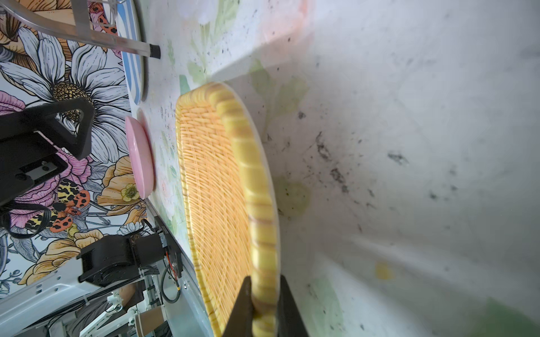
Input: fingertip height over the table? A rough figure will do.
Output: 4 cm
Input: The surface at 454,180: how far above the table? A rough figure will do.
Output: 0 cm
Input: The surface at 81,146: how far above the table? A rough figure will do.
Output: 11 cm
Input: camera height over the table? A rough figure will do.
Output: 9 cm
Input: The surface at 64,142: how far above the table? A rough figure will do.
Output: 12 cm
